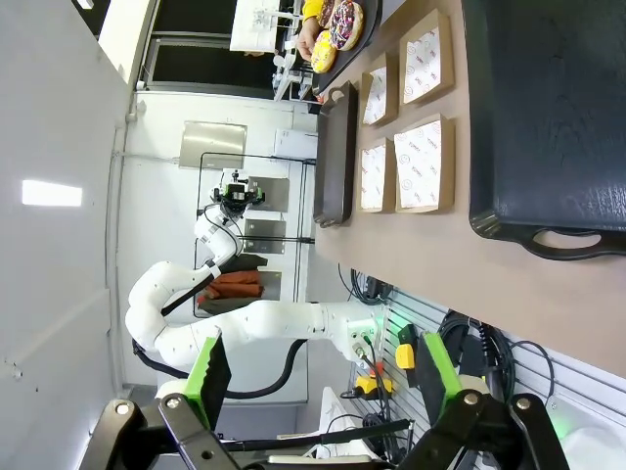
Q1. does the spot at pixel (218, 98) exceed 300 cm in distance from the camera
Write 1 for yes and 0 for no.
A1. 1

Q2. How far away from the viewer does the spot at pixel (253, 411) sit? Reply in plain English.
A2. It's about 443 cm away.

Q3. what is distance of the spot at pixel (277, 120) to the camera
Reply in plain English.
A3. 432 cm, roughly.

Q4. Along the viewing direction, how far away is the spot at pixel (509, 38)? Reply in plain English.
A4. About 35 cm.

